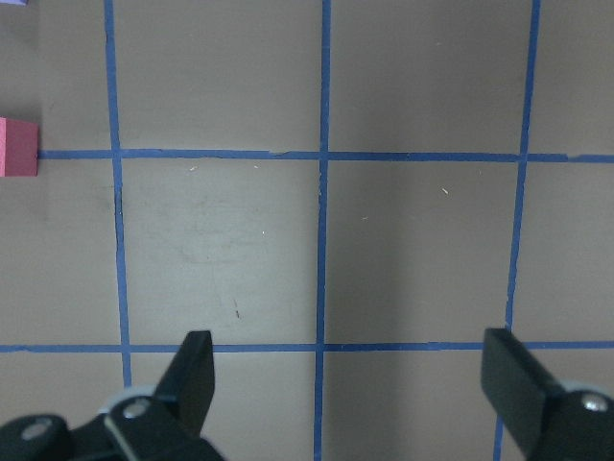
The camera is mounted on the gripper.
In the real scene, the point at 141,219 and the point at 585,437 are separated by 518 mm, point to point.
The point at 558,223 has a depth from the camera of 556 mm.
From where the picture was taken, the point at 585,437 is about 86 mm away.
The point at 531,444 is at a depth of 105 mm.
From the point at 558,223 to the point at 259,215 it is 370 mm.
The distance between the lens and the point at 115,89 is 507 mm.
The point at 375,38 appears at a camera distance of 510 mm.
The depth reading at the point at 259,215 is 538 mm.
